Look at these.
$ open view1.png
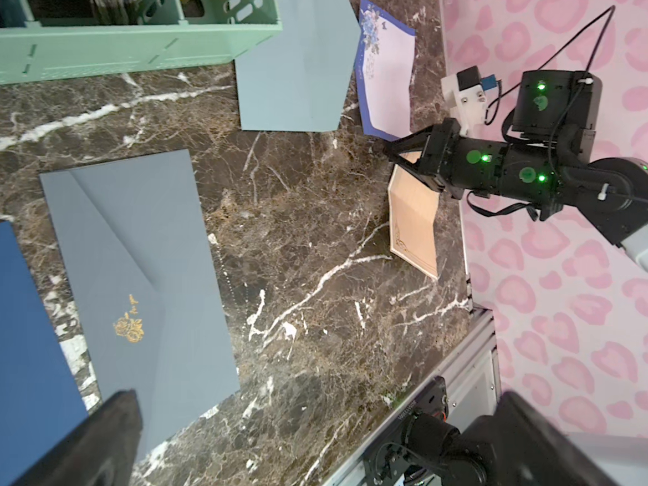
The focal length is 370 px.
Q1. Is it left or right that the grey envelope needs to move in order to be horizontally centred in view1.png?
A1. Right.

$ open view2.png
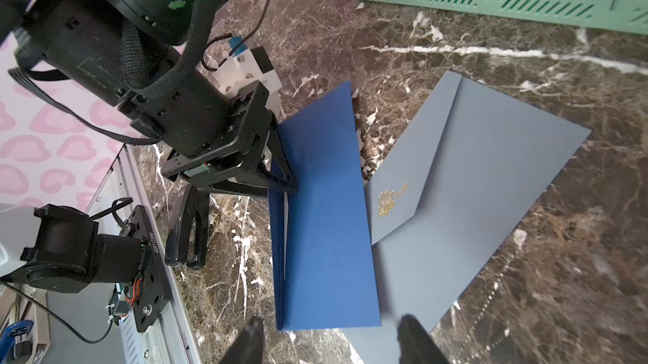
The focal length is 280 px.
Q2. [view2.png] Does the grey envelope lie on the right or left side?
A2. Right.

